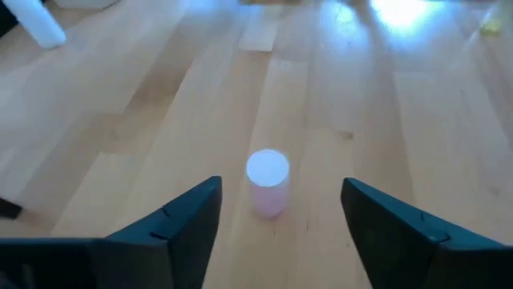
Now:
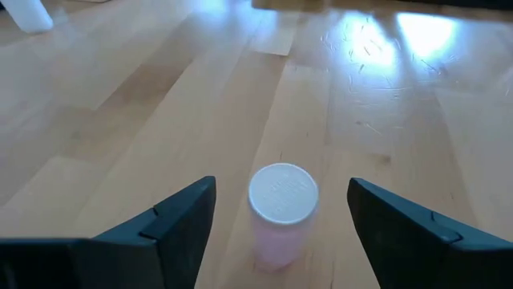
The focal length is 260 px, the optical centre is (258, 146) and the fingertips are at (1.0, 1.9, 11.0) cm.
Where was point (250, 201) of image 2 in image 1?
[248, 177]
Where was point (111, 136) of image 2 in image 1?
[139, 133]
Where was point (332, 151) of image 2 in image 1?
[308, 130]
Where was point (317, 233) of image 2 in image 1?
[297, 194]
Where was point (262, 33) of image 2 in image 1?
[249, 29]
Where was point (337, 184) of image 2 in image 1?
[311, 158]
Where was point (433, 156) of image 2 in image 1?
[385, 129]
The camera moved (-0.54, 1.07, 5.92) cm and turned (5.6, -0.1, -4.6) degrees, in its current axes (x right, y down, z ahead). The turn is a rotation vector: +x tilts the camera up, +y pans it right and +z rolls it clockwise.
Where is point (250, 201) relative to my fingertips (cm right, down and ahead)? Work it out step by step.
Match in image 1: (248, 177)
Lens distortion: small
With the camera's turn undone = (248, 177) rotated by (-5.6, 0.1, 4.6) degrees = (245, 202)
Shift in x = 245 − 250 = -5 px, too small to triangulate
Depth ≈ 9.6 cm
Right of the camera = (x − centre x) × depth / focal length = (250 − 258) × 9.6 / 260 = -0.3 cm
Down from the camera = (y − centre y) × depth / focal length = (201 − 146) × 9.6 / 260 = 2.0 cm
From the fingertips = (right, down, depth) − fingertips = (-0.3, 2.0, 9.6) − (1.0, 1.9, 11.0) = (-1.3, 0.1, -1.4) cm
Between the fingers? yes
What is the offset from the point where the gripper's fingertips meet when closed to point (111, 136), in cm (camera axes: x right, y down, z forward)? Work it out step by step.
Match in image 1: (139, 133)
Lens distortion: small
With the camera's turn undone = (139, 133) rotated by (-5.6, 0.1, 4.6) degrees = (140, 149)
Shift in x = 140 − 111 = 29 px
Pixels from centre = 140 − 258 = -118 px
Depth = (focal length × move right − pixels from centre × move ahead) / shift = (260 × (-0.54) − (-118) × 5.92) / 29 = (-140.4 − (-698.56)) / 29 = 558.16 / 29 = 19.2 cm
Right of the camera = (x − centre x) × depth / focal length = (111 − 258) × 19.2 / 260 = -10.9 cm
Down from the camera = (y − centre y) × depth / focal length = (136 − 146) × 19.2 / 260 = -0.7 cm
From the fingertips = (right, down, depth) − fingertips = (-10.9, -0.7, 19.2) − (1.0, 1.9, 11.0) = (-11.9, -2.6, 8.2) cm
Between the fingers? no
